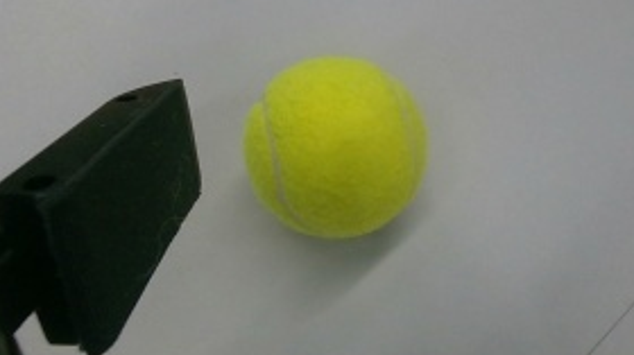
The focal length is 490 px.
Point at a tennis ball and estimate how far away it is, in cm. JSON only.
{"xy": [333, 134], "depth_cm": 15.3}
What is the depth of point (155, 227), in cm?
8.0
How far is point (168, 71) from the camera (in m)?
0.223
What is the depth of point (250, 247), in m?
0.197
